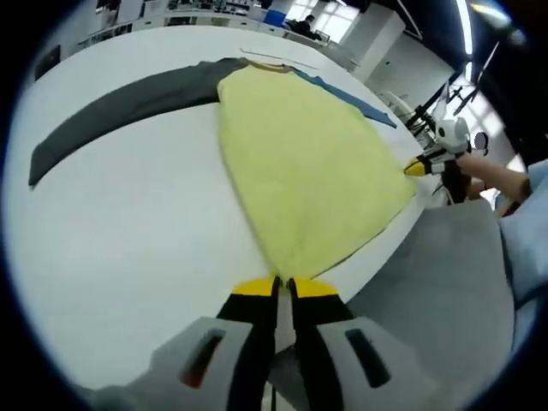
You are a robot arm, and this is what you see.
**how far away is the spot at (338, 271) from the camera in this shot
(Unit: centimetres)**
I'd estimate 15.2 centimetres.

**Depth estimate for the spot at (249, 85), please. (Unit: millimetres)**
It's roughly 252 millimetres from the lens.

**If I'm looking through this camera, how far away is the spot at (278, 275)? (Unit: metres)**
The spot at (278, 275) sits about 0.134 metres away.

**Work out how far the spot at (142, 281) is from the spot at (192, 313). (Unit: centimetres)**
I get 4.3 centimetres.

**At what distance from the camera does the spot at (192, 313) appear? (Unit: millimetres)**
94 millimetres or so.

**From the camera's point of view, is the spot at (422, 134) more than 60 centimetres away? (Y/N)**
Y.

